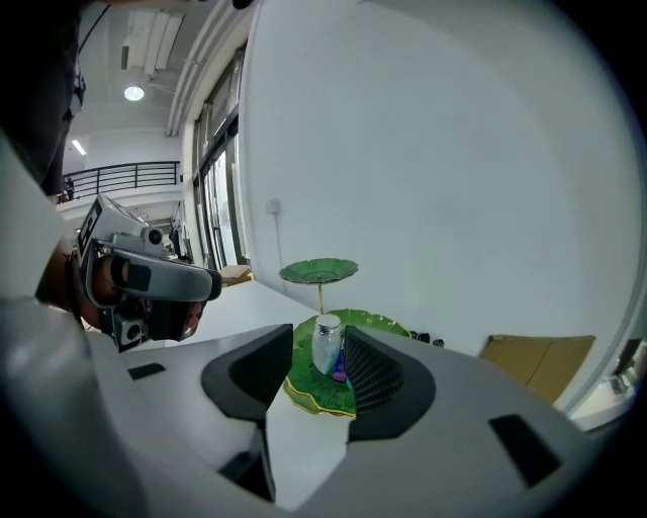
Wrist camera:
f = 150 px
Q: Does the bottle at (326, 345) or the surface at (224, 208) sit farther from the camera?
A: surface at (224, 208)
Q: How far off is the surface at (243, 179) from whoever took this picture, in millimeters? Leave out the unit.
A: 1005
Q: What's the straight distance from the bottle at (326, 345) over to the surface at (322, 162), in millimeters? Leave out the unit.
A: 673
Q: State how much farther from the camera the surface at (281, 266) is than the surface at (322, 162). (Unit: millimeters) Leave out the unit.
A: 332
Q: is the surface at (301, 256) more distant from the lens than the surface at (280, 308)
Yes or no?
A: Yes
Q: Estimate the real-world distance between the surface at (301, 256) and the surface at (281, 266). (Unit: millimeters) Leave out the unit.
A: 206
